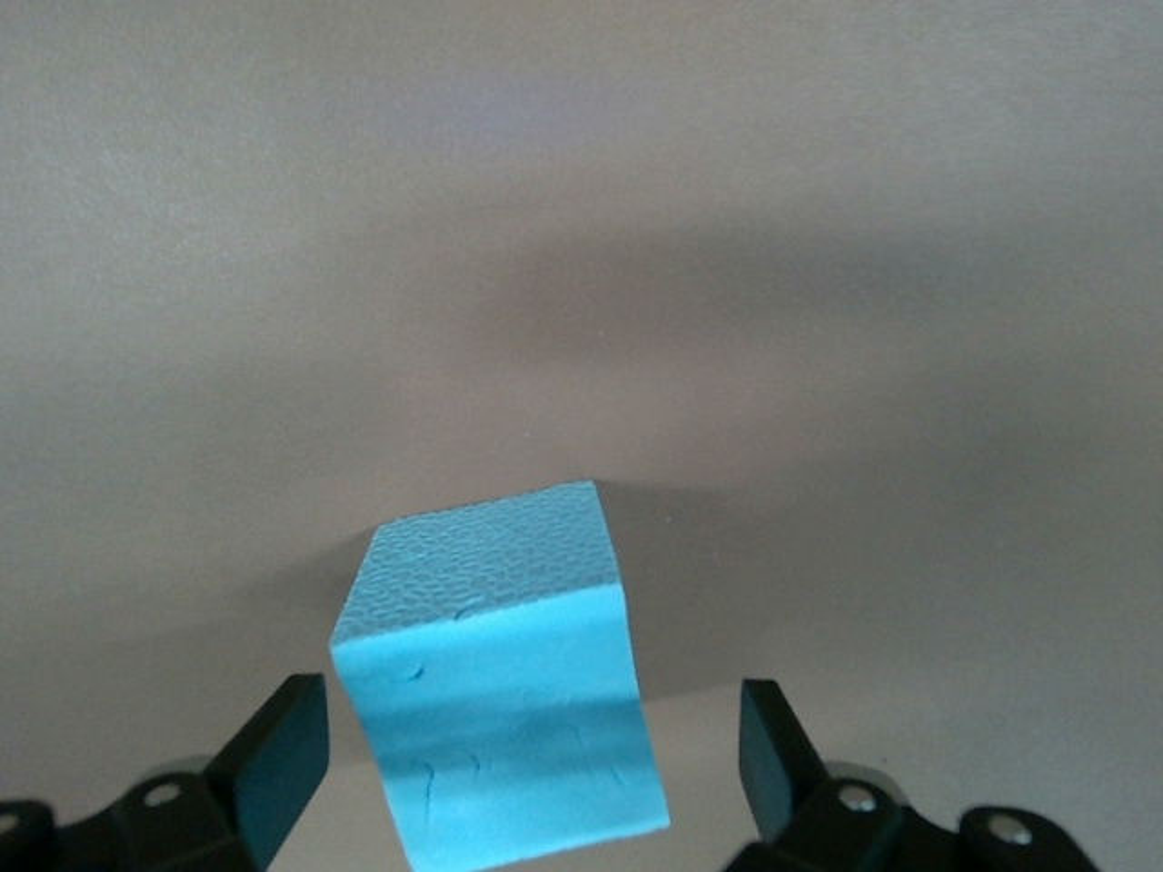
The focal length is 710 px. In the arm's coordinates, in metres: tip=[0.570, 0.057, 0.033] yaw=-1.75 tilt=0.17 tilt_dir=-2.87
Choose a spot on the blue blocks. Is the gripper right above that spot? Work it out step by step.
Blue blocks: at (495, 700)
Going straight down, the gripper lands at: (539, 694)
Gap right in the picture ~ -0.009 m
Gap up in the picture ~ 0.013 m
Picture right, in the arm's axes = (cos(yaw), sin(yaw)) = (cos(-1.75), sin(-1.75)) = (-0.178, -0.984)
Picture up, in the arm's axes = (-sin(yaw), cos(yaw)) = (0.984, -0.178)
Move = gap right * picture right + gap up * picture up = -0.009 * (-0.178, -0.984) + 0.013 * (0.984, -0.178) = (0.014, 0.007) m
New position = tip + move = (0.570, 0.057) + (0.014, 0.007) = (0.584, 0.064) m
Length of the move = sqrt(0.014**2 + 0.007**2) = 0.016 m
Lined up (within 0.02 m)? 0.016 < 0.02, so yes
